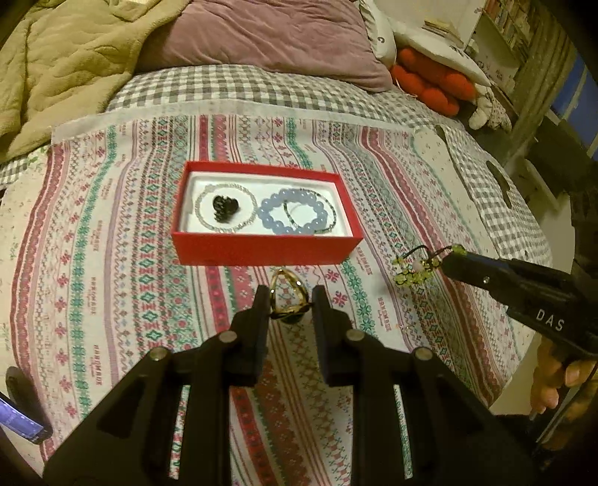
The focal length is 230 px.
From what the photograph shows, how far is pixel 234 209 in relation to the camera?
0.713 feet

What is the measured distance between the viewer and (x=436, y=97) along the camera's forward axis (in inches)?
26.11

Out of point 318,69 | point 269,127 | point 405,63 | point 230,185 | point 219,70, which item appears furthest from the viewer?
point 405,63

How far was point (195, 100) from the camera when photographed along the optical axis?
31.4 cm

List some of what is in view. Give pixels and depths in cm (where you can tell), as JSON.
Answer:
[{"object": "blue bead bracelet", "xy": [278, 221]}, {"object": "green bead bracelet", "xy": [412, 271]}, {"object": "clear bead bracelet", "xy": [203, 221]}, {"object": "gold ring", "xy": [287, 289]}, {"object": "phone", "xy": [18, 418]}, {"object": "red box", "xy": [262, 247], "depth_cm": 20.6}]

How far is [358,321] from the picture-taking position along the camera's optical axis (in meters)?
0.23

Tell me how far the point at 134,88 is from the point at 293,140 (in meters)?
0.35

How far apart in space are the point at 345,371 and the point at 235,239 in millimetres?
145

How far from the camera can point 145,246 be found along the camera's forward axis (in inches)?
8.08

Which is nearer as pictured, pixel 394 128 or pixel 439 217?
pixel 439 217

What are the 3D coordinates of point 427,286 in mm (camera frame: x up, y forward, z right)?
(-70, 269, 188)

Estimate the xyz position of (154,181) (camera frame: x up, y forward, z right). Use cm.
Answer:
(6.9, 25.2, -17.3)

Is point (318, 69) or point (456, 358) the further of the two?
point (318, 69)

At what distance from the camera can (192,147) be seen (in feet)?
1.05

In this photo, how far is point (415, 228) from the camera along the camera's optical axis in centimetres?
32.4

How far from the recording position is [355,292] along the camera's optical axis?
24.3cm

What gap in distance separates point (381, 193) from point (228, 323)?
11.63 inches

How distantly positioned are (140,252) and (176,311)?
0.244 feet
